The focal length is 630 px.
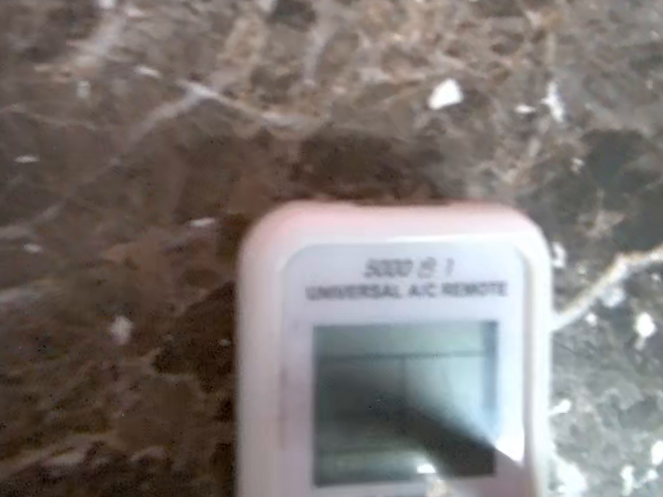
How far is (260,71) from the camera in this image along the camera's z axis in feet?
0.36

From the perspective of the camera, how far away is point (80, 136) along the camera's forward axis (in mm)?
101

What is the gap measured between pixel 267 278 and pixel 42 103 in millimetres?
48

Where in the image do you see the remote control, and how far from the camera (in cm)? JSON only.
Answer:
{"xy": [391, 420], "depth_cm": 10.2}

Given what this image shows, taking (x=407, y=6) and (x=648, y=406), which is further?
(x=648, y=406)

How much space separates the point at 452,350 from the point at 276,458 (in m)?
0.03

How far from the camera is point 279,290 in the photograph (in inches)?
3.72

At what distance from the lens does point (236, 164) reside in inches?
4.32

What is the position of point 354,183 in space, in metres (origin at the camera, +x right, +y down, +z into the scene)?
(0.003, -0.012, 0.117)

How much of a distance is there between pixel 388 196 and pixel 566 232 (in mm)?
37

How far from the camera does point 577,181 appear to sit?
0.426ft

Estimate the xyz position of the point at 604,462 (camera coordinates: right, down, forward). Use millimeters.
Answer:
(52, 39, 139)

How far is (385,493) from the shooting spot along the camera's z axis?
0.336ft

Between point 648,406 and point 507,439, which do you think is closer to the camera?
point 507,439

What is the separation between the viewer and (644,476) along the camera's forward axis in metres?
0.14

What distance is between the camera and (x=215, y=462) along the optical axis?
0.12m

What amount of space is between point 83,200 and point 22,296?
1.8cm
